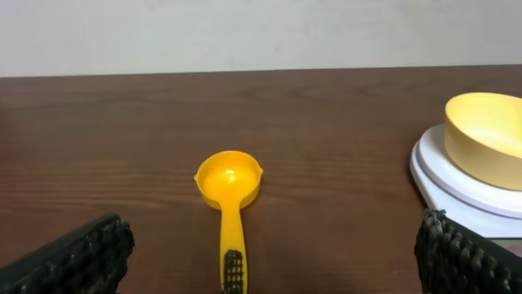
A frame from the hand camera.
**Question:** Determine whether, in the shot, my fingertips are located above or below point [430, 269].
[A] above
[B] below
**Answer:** [A] above

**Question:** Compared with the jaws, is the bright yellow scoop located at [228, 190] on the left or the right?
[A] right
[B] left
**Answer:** [B] left

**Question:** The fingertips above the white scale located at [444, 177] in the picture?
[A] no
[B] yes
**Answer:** [A] no

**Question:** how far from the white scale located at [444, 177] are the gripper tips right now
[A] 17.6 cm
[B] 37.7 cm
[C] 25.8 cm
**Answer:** [C] 25.8 cm

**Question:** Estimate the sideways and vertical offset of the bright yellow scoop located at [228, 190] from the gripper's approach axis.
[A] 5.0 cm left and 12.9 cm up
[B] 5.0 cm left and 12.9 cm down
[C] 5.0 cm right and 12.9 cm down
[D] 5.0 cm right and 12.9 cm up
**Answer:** [B] 5.0 cm left and 12.9 cm down

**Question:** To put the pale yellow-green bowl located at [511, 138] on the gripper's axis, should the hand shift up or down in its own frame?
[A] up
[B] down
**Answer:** [B] down

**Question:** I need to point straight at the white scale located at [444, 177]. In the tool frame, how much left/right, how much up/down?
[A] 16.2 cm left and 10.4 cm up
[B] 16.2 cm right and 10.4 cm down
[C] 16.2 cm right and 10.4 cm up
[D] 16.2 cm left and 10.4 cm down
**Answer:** [B] 16.2 cm right and 10.4 cm down

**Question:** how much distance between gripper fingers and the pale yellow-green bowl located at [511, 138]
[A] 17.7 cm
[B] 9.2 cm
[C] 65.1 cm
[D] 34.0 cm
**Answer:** [D] 34.0 cm

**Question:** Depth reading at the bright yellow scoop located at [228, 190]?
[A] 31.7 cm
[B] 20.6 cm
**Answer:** [A] 31.7 cm

